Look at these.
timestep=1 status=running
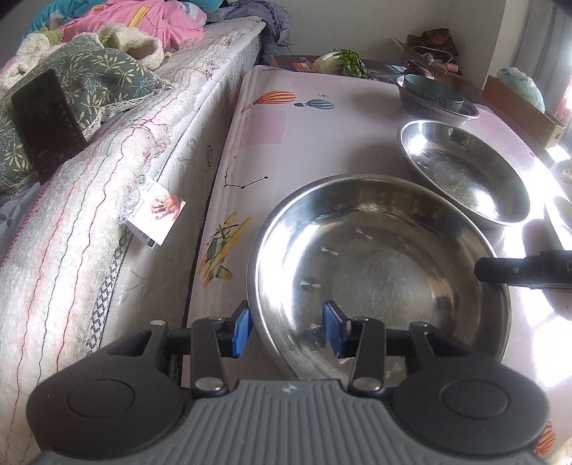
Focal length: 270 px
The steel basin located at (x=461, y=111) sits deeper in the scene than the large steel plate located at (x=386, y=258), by 16 cm.
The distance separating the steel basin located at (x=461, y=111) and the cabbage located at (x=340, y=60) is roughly 33 cm.
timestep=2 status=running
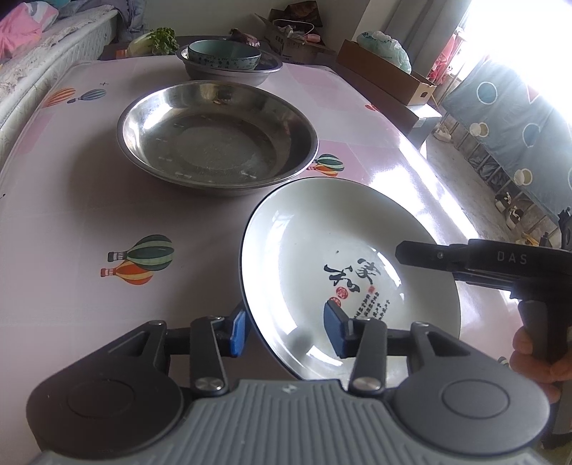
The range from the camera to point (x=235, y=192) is 20 cm.
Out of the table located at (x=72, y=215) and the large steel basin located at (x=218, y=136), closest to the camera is the table.
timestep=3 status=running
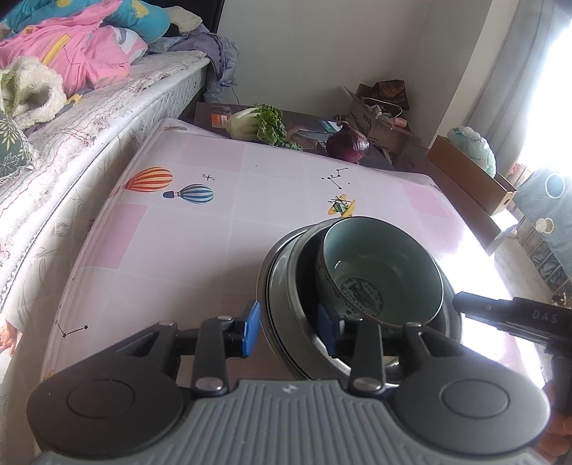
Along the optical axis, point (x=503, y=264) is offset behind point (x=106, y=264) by 121 cm.
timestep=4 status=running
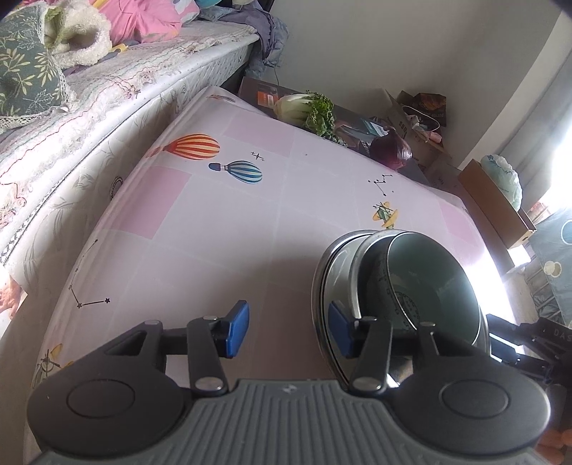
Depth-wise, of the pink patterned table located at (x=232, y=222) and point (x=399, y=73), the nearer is the pink patterned table located at (x=232, y=222).
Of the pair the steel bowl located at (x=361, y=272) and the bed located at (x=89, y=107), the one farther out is the bed.
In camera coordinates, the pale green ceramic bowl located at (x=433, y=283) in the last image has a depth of 21 cm.
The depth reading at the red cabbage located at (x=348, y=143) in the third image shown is 57 cm.
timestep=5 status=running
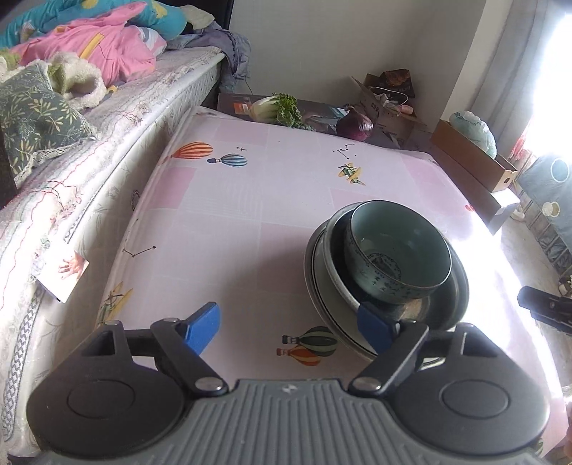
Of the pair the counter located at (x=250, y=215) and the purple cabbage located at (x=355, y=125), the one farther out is the purple cabbage.
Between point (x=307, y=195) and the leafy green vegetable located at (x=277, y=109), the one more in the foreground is point (x=307, y=195).
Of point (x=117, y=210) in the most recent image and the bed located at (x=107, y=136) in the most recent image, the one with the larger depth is point (x=117, y=210) in the most recent image.
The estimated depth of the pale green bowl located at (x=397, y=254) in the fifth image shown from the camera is 28 cm.
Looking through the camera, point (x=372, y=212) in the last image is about 28 cm away.
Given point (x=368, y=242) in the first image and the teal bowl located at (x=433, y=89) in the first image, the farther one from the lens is the teal bowl located at (x=433, y=89) in the first image.
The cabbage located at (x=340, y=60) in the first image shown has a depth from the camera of 54 cm.
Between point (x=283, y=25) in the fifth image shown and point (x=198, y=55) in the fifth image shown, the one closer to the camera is point (x=198, y=55) in the fifth image shown.
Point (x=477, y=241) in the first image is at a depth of 18 cm.
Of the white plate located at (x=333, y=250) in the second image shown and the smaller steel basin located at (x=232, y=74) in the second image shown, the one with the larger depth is the smaller steel basin.
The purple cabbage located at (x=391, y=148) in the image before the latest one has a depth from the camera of 54 cm.
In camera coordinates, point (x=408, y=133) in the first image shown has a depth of 29 cm.
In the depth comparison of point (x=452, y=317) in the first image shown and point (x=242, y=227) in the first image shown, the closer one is point (x=452, y=317) in the first image shown.
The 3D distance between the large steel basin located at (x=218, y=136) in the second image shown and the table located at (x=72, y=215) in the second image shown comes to 17 cm.
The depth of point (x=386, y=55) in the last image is 150 cm.
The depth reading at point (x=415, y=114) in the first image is 38 cm.
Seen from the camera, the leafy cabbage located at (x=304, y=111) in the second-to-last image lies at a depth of 49 cm.
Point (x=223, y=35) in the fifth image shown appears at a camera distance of 113 cm.
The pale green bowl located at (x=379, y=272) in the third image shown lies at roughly 23 cm from the camera.
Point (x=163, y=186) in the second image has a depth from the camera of 21 cm.
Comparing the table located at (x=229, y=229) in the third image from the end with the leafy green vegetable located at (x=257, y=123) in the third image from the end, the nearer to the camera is the table.
